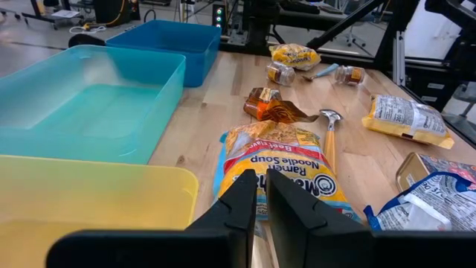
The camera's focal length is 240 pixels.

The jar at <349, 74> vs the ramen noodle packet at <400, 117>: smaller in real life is the jar.
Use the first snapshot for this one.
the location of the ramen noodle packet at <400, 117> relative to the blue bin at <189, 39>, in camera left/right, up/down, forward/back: 38.8 centimetres right, 23.3 centimetres down and 27.8 centimetres back
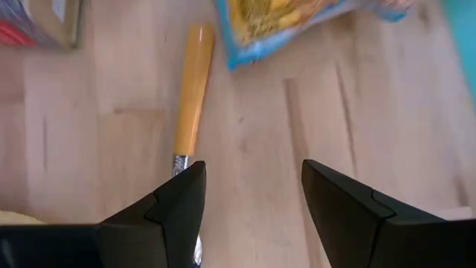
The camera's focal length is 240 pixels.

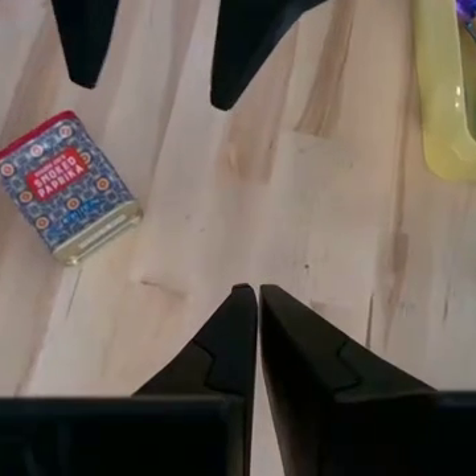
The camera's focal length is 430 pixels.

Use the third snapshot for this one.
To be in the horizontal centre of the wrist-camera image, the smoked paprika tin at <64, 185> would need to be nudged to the right.
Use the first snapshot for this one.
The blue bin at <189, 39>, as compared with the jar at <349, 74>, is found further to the left in the image.
